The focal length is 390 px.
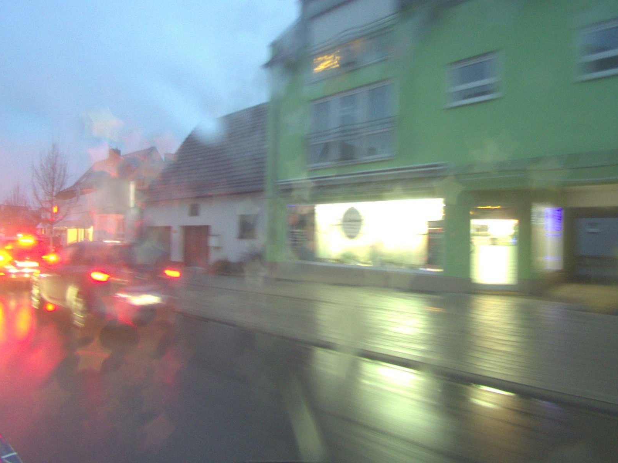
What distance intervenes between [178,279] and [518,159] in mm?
7615

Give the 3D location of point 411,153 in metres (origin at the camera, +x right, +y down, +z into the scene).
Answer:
(2.69, -2.00, 10.33)

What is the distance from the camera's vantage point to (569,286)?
11499 mm

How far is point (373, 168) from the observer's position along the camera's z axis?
1086cm

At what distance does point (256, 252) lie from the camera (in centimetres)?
1556

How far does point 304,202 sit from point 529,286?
21.4 ft

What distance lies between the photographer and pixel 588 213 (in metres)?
16.1

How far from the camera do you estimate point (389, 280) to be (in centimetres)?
1057

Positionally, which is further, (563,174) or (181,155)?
(181,155)

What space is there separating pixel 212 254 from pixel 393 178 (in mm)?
9861

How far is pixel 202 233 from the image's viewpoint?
18244 mm

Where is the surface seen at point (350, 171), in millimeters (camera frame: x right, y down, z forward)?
(1211, -1718, 11357)

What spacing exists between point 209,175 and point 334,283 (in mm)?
10065

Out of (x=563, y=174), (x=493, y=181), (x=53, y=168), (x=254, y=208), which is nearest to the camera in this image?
(x=563, y=174)

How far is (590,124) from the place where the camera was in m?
8.02

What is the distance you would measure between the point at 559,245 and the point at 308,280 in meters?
7.81

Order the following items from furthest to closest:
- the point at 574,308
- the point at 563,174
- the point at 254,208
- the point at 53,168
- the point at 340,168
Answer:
the point at 53,168
the point at 254,208
the point at 340,168
the point at 563,174
the point at 574,308

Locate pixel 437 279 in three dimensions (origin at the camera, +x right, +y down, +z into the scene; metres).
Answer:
(3.14, 1.14, 9.76)

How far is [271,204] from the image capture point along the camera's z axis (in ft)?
44.0

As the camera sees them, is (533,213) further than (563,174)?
Yes

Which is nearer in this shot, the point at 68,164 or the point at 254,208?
the point at 254,208

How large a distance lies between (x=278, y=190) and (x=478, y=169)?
6446mm

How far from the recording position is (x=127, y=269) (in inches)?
247
